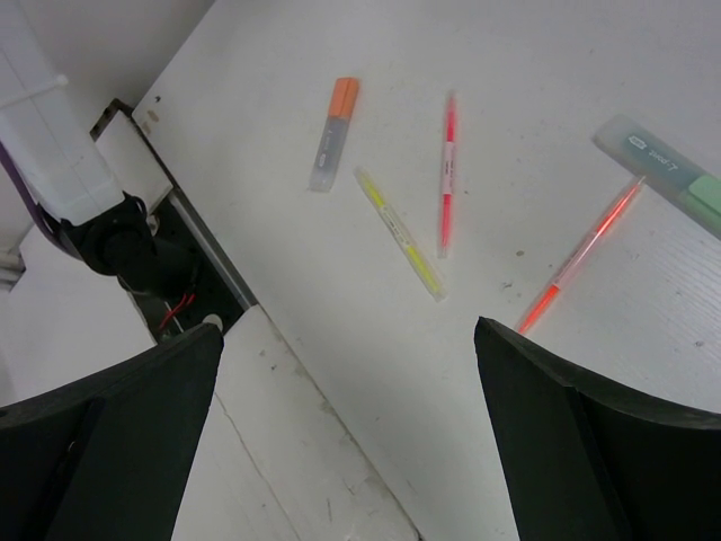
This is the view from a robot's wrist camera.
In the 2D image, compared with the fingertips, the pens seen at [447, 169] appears higher.
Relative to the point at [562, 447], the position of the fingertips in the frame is higher.
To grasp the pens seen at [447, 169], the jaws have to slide right.
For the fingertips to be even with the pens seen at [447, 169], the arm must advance 23.2 cm.
